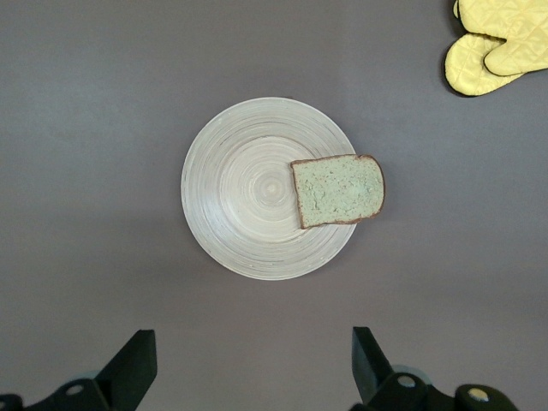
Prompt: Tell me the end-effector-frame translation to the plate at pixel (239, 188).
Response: Left by 5.5 cm; up by 6.1 cm; forward by 41.7 cm.

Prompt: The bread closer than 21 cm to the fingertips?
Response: No.

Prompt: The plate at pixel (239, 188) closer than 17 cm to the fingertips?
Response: No.

